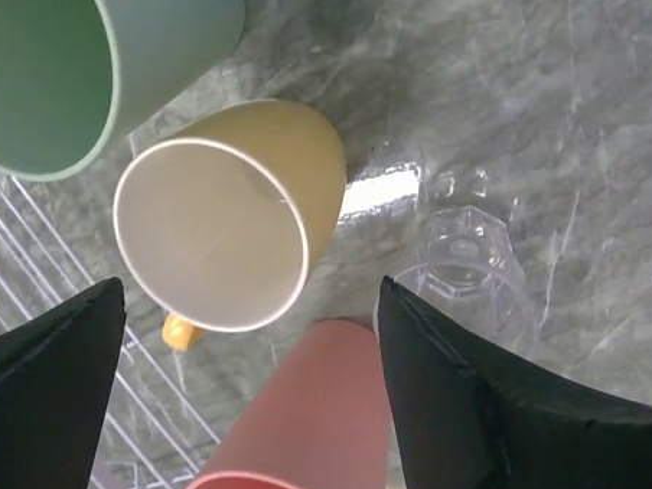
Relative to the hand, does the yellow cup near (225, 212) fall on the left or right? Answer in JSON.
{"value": "left"}

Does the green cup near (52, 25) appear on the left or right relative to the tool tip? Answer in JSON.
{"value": "left"}

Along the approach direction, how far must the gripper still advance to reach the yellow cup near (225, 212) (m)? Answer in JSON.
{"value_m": 0.096}

